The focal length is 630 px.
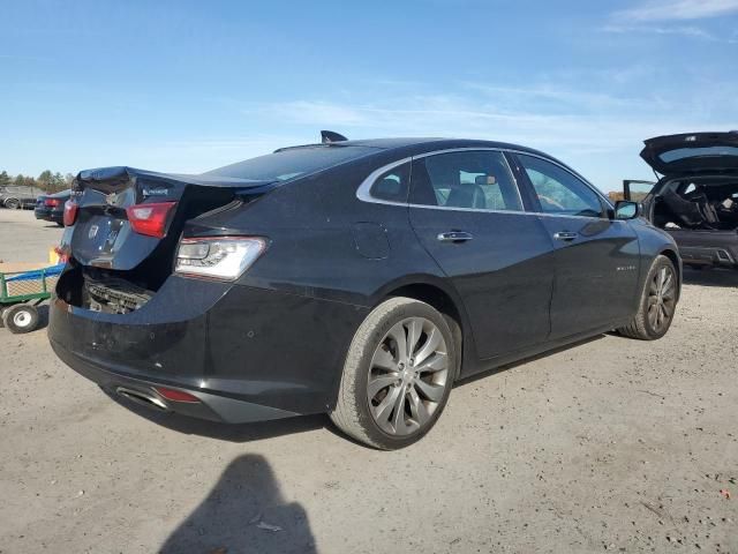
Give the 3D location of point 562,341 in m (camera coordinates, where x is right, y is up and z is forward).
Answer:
(1.32, -0.44, 4.31)

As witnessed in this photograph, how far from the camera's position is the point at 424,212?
3.35 m

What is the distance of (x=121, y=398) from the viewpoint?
12.8 feet

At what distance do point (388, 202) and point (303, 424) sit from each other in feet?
4.37

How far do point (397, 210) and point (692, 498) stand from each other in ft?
6.17

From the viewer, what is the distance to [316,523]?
2.56 meters

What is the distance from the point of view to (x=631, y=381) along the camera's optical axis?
4355 millimetres

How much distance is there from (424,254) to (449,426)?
1015 millimetres

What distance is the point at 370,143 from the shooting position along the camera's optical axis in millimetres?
3758

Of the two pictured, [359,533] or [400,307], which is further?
[400,307]

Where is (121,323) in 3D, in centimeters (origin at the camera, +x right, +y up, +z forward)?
(-108, -20, 276)

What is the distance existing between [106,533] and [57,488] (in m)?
0.52

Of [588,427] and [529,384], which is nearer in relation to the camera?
[588,427]

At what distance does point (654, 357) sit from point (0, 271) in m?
5.97

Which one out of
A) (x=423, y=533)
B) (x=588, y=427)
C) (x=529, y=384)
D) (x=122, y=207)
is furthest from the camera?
(x=529, y=384)

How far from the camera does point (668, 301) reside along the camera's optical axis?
5566mm

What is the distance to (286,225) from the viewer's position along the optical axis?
278cm

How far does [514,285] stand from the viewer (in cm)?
375

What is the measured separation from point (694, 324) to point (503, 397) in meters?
3.15

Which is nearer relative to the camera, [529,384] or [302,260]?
[302,260]

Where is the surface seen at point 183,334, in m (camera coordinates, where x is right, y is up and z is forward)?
(-0.76, -0.23, 2.60)

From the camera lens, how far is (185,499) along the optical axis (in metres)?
2.75

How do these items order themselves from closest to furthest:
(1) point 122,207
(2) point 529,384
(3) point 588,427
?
(1) point 122,207
(3) point 588,427
(2) point 529,384
